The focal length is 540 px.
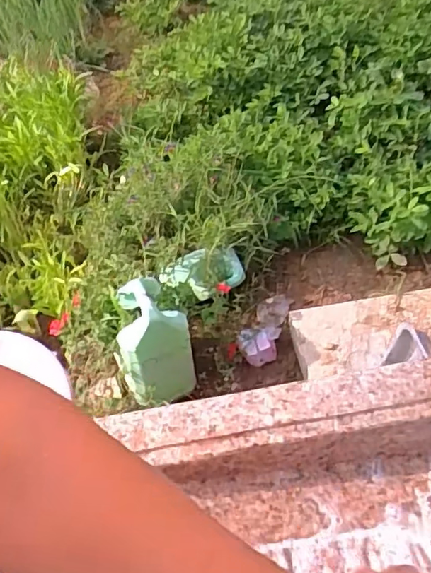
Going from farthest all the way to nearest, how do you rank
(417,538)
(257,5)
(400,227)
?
(257,5) → (400,227) → (417,538)

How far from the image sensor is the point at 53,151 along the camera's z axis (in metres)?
1.837

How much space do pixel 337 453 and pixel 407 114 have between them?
159.4 cm

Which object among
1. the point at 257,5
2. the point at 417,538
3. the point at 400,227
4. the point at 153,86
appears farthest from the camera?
the point at 257,5

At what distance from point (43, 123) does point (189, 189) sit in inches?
28.90

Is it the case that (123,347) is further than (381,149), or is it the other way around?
(381,149)

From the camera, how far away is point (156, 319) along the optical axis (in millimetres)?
1173

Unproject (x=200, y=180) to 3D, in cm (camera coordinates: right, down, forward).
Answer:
(-4.3, -30.5, 153.4)

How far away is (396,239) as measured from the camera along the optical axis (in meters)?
1.533

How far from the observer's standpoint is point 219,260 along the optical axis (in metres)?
1.477

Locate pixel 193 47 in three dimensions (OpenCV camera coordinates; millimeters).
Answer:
(-97, -1057, 2348)

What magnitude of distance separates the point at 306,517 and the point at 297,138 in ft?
5.067

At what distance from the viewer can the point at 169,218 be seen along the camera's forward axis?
1.479 metres

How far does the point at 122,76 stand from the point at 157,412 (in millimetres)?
2284

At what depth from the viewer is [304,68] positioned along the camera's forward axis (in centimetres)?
211.4

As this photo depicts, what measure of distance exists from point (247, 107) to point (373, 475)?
70.11 inches

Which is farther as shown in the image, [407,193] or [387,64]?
[387,64]

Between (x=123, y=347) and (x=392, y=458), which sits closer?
(x=392, y=458)

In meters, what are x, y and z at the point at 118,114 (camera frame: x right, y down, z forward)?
(-0.432, -0.766, 2.366)

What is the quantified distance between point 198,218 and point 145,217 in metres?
0.149

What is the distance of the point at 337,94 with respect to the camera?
2.054 m

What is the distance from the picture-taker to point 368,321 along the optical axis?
1.368 m

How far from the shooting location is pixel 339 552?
0.430 meters
